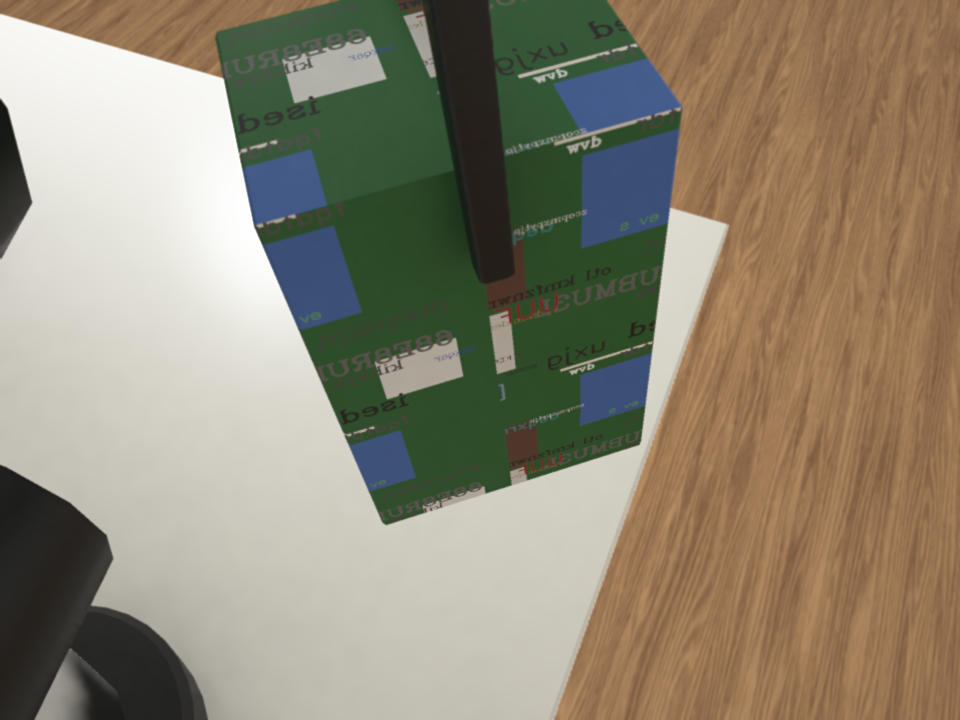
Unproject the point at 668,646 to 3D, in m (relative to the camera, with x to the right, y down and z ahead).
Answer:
(0.285, 0.434, 1.300)

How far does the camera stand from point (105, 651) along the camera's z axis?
0.38 metres

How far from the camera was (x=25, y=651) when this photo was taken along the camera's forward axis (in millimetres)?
254

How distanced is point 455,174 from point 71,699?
0.26 metres

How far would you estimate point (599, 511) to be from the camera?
18.15 inches

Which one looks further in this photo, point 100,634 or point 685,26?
point 685,26

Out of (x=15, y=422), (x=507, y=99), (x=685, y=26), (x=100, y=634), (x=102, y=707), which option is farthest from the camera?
(x=685, y=26)

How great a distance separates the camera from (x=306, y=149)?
156 mm

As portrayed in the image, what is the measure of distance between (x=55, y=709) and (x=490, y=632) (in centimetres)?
19.7

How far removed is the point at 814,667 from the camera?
1.28 metres

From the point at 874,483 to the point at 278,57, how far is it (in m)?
1.51

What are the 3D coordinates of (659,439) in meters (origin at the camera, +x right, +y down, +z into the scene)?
(0.318, 0.141, 1.520)

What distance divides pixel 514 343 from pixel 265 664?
284 mm

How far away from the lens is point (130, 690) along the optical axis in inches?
14.52

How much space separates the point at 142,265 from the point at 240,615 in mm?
256

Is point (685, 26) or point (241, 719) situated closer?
point (241, 719)

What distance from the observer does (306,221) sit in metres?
0.15

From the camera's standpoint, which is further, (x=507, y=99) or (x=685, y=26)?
(x=685, y=26)

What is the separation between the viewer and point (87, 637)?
382 millimetres

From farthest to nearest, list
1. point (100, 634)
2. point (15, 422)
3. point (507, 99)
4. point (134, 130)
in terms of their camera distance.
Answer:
point (134, 130) → point (15, 422) → point (100, 634) → point (507, 99)

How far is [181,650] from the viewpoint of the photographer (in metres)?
0.41

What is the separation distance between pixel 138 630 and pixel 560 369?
273mm

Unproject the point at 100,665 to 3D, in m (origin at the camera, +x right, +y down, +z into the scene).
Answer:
(-0.166, 0.133, 0.375)
